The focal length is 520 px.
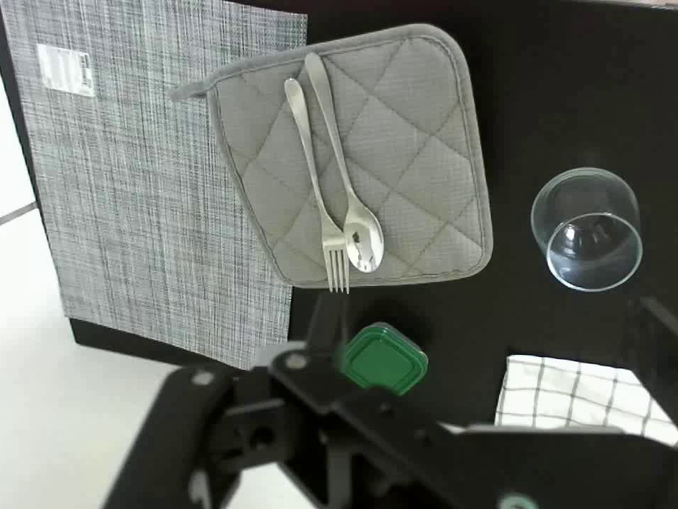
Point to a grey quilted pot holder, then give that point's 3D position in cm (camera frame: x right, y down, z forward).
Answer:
[414,162], at (5.8, -7.0, 39.1)

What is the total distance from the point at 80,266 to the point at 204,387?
2.234ft

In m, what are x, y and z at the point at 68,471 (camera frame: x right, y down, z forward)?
(-0.330, 0.267, 0.667)

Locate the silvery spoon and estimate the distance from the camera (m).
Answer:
(364, 239), 0.410 m

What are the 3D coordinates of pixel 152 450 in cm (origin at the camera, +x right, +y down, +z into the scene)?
(-3.1, 3.3, 9.0)

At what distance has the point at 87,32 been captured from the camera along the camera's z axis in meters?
0.549

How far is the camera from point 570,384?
561mm

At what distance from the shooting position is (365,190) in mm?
412

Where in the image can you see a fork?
(310, 159)

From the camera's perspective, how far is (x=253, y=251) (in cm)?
61.9

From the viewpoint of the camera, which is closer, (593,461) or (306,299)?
(593,461)

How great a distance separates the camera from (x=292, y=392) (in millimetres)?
108

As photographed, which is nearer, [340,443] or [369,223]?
[340,443]

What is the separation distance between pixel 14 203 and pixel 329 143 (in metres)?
1.024

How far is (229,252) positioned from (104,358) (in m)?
0.303

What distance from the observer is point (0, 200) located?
1136 millimetres

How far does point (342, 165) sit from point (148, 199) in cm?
32.0

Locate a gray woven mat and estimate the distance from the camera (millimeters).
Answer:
(161,177), 608 millimeters

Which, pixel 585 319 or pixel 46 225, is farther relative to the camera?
pixel 46 225

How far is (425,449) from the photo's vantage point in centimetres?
8.1

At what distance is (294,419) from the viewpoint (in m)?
0.116
